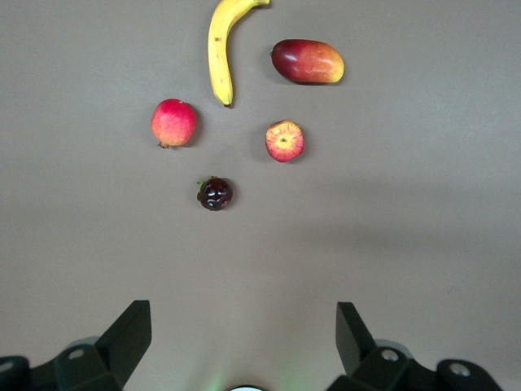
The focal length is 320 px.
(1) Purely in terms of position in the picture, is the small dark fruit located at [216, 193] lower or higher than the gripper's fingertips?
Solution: Higher
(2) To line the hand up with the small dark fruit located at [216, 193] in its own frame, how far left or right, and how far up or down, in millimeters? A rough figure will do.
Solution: Left: 73 mm, up: 37 mm
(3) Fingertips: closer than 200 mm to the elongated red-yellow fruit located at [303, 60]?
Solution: Nope
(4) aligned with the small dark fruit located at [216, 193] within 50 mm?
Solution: Nope
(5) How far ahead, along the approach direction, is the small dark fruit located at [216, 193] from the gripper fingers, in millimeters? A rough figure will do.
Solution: Roughly 396 mm
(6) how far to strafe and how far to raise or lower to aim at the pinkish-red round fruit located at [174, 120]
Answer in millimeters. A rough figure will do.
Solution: Left: 135 mm, up: 160 mm
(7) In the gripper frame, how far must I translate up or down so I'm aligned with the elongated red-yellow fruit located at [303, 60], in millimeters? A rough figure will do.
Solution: Up: 252 mm
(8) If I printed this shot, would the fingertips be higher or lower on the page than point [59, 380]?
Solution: Higher
